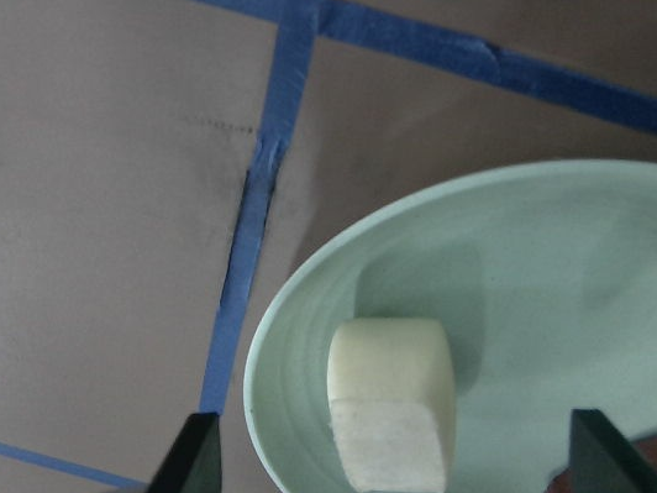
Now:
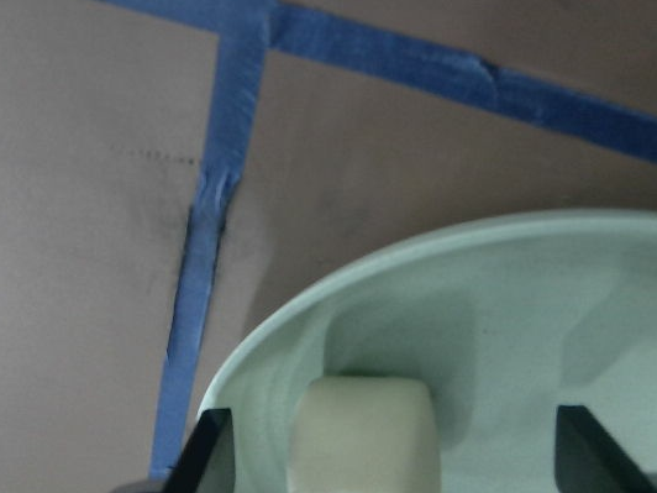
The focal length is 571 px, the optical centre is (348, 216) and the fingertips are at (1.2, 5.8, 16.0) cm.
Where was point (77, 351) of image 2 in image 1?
[142, 303]
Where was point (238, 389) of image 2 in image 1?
[284, 327]
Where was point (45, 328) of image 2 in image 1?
[116, 281]
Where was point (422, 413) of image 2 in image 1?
[440, 341]
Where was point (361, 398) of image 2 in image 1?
[388, 329]
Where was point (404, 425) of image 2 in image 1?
[426, 348]
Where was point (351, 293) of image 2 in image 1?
[380, 242]
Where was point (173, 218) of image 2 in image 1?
[232, 179]
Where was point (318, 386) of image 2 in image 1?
[351, 322]
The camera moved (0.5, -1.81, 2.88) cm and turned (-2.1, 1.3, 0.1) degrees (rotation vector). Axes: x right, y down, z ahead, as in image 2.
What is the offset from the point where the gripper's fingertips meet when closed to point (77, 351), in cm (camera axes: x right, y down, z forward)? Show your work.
Match in image 1: (142, 303)
Lens distortion: small
Corrected for the turn = (142, 303) rotated by (2.1, -1.3, -0.1) degrees = (128, 283)
Disparity in y = 283 - 351 = -68 px
Pixels from centre = 283 - 216 = 67 px
Depth = (focal length · move down - pixels from centre · move ahead) / disparity = (571 · (-1.81) - 67 · 2.88) / (-68) = (-1033.51 - 192.96) / (-68) = -1226.47 / (-68) = 18.0 cm
Right of the camera = (x - centre x) · depth / focal length = (77 - 348) · 18.0 / 571 = -8.5 cm
Down from the camera = (y - centre y) · depth / focal length = (351 - 216) · 18.0 / 571 = 4.3 cm
Offset = (right, down, depth) - fingertips = (-8.5, 4.3, 18.0) - (1.2, 5.8, 16.0) = (-9.7, -1.5, 2.0) cm
Is that point where the fingertips would close? no
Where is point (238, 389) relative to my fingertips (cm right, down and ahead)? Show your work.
Match in image 1: (284, 327)
Lens distortion: small
Corrected for the turn = (284, 327) rotated by (2.1, -1.3, -0.1) degrees = (271, 306)
Disparity in y = 306 - 389 = -83 px
Pixels from centre = 306 - 216 = 90 px
Depth = (focal length · move down - pixels from centre · move ahead) / disparity = (571 · (-1.81) - 90 · 2.88) / (-83) = (-1033.51 - 259.2) / (-83) = -1292.71 / (-83) = 15.6 cm
Right of the camera = (x - centre x) · depth / focal length = (238 - 348) · 15.6 / 571 = -3.0 cm
Down from the camera = (y - centre y) · depth / focal length = (389 - 216) · 15.6 / 571 = 4.7 cm
Offset = (right, down, depth) - fingertips = (-3.0, 4.7, 15.6) - (1.2, 5.8, 16.0) = (-4.2, -1.1, -0.4) cm
Is that point where the fingertips would close? maybe
